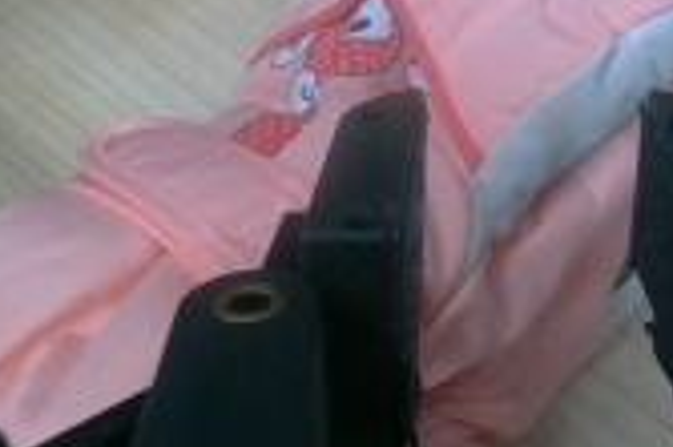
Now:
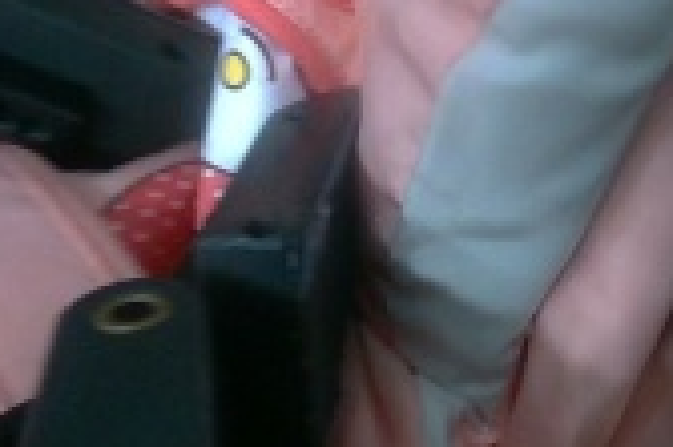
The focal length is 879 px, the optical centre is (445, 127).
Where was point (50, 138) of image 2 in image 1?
moved
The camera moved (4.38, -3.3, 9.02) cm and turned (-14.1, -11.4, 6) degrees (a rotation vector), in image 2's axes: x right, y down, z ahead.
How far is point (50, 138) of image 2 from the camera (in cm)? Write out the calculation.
Same point in image 1: it moved, so can't triangulate
Depth by eye ≈ 8.8 cm
